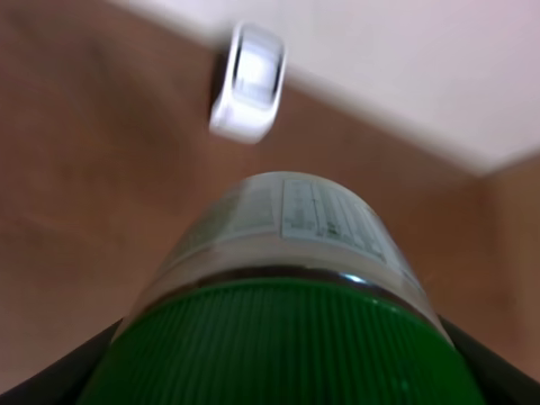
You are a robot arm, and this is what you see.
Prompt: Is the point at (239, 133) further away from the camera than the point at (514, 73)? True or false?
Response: False.

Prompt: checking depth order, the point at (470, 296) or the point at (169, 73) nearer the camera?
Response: point at (169, 73)

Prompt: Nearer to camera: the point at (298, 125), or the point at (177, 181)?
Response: point at (177, 181)

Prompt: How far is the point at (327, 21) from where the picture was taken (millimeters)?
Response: 562

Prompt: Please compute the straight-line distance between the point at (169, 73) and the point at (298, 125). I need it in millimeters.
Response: 238

